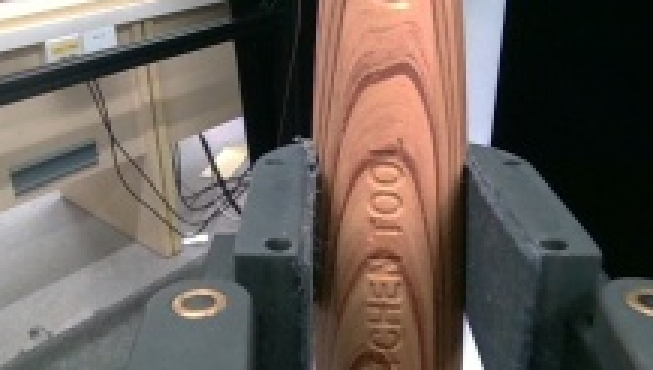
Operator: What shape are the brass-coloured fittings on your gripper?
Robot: They are round rings.
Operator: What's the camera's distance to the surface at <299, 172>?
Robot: 10.1 cm
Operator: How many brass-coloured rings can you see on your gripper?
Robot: Two.
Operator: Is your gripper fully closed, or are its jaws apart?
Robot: Its jaws are apart.
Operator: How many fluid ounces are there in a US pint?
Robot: There are 16 US fluid ounces in a US pint.
